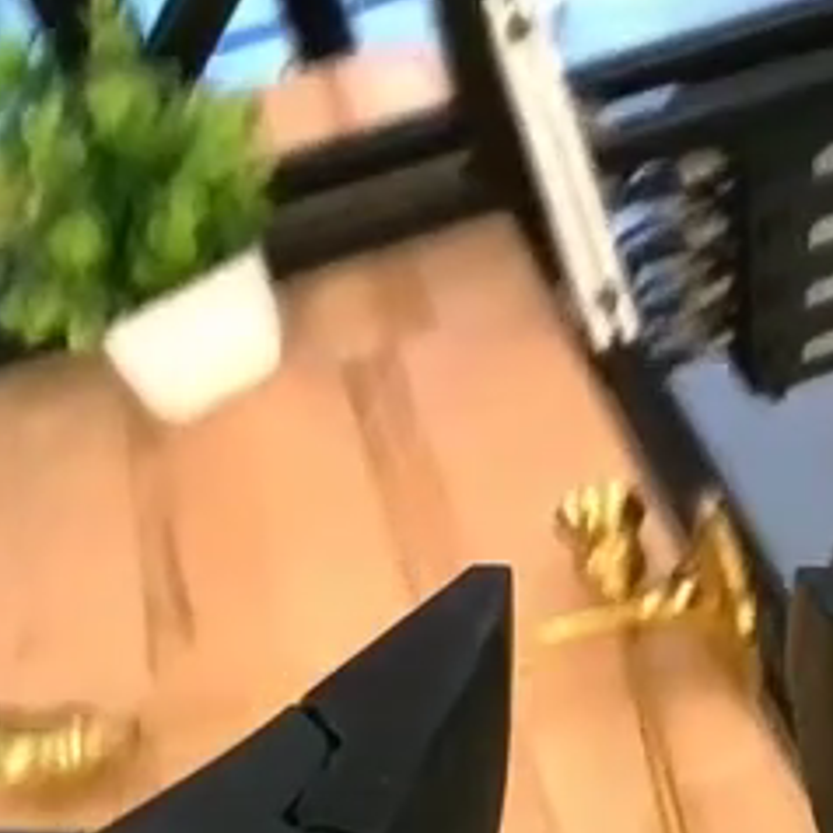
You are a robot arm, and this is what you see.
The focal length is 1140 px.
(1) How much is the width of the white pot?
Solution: 6.6 centimetres
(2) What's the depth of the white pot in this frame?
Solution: 45.1 centimetres
